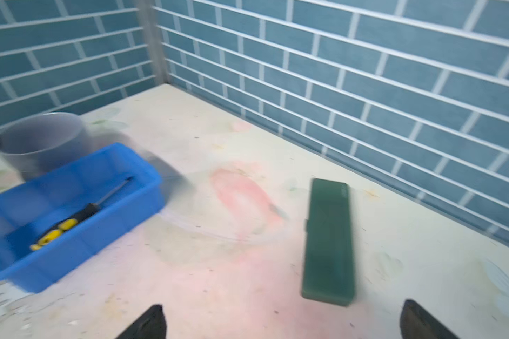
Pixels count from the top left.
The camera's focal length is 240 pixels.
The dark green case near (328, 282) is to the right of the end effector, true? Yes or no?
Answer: yes
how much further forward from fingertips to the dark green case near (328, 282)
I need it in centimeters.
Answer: 16.0 cm
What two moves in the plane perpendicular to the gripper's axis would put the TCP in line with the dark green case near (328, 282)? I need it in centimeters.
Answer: 6.6 cm to the right, 17.2 cm down
